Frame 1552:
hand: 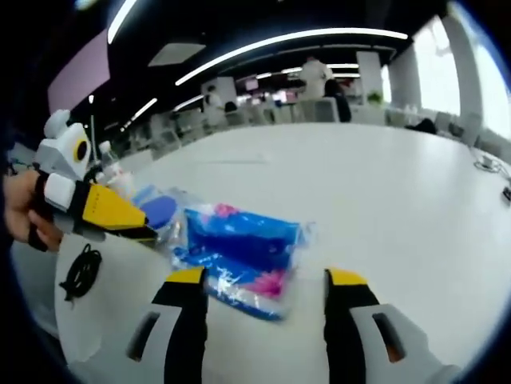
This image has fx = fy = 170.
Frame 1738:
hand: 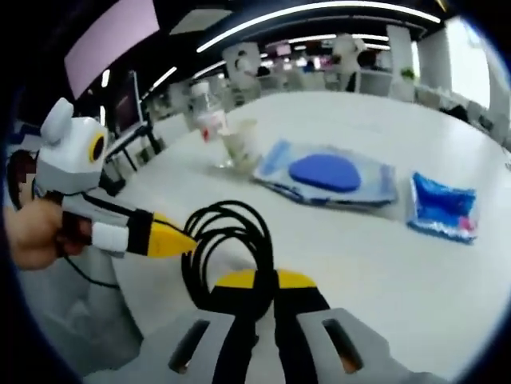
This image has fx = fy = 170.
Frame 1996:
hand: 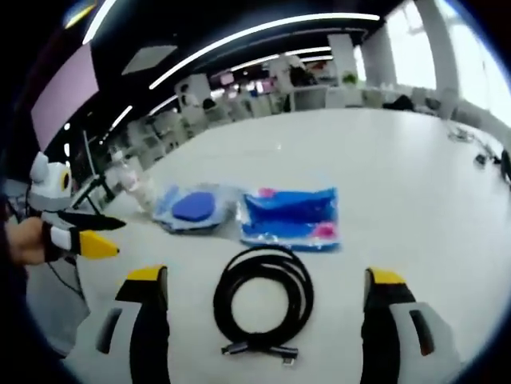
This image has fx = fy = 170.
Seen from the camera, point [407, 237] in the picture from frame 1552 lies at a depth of 0.129 metres.
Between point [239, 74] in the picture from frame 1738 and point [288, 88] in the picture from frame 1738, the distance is 0.968 metres.
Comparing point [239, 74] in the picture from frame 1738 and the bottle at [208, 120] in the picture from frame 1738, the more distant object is point [239, 74] in the picture from frame 1738.
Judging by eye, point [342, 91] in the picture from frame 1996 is 2.322 metres from the camera.
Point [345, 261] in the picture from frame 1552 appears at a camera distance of 0.132 metres.
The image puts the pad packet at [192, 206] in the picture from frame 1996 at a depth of 0.307 metres.
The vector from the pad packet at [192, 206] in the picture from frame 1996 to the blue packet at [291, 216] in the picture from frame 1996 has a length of 0.195 metres.
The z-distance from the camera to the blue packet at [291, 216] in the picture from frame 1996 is 0.222 metres.
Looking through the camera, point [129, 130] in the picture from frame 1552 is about 3.498 metres away.
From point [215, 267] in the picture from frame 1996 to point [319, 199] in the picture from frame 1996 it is 0.159 metres.
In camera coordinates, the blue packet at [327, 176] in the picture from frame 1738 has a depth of 0.226 metres.
